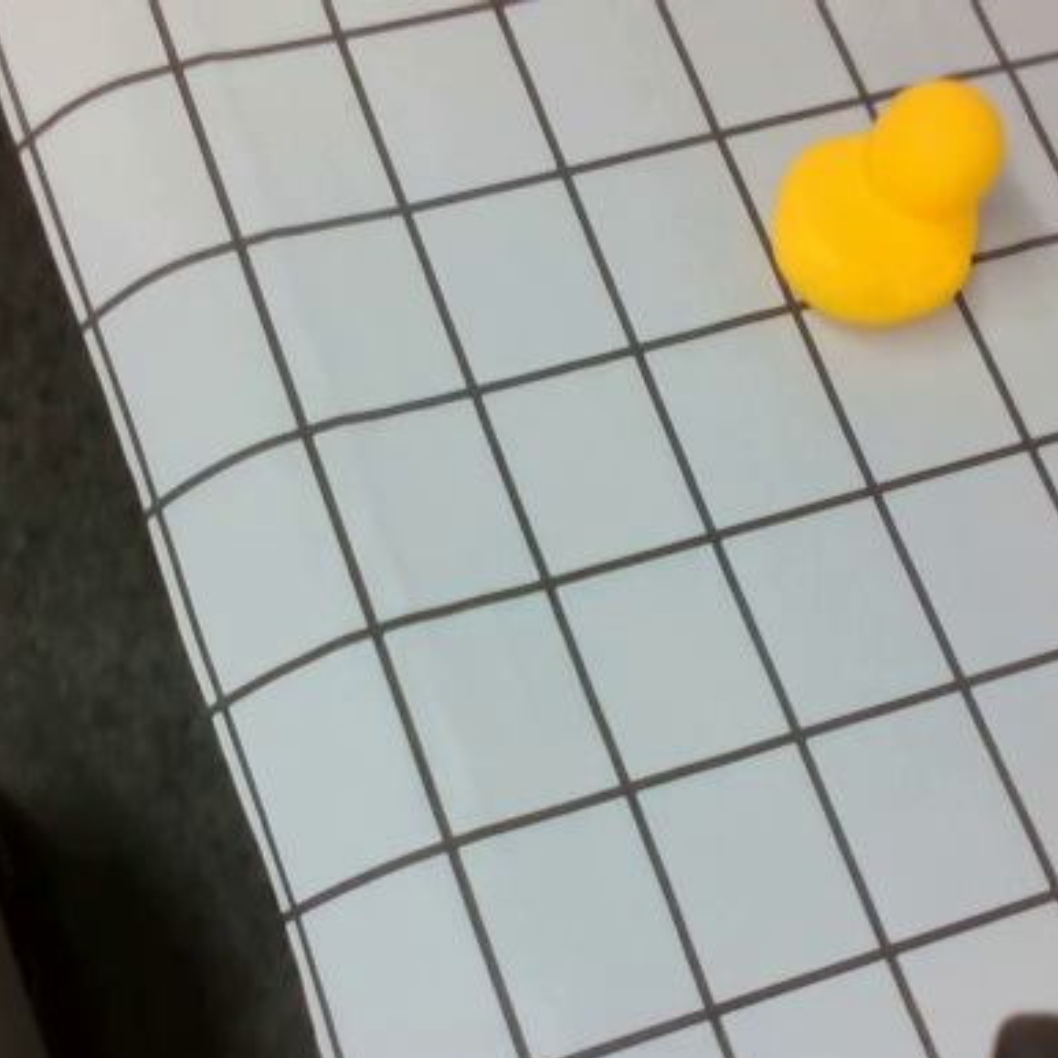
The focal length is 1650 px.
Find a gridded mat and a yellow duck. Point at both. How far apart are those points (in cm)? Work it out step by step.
Gridded mat: pixel (675, 689), depth ≈ 36.2 cm
Yellow duck: pixel (892, 198), depth ≈ 37.5 cm
Offset in the image plane ≈ 12.1 cm
Depth offset = 37.5 - 36.2 = 1.3 cm
Total distance = √(offset in the image plane² + depth offset²) = √(12.1² + 1.3²) = 12.2 cm
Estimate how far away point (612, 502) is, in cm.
37.3
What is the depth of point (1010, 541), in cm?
38.3
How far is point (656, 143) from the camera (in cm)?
40.2
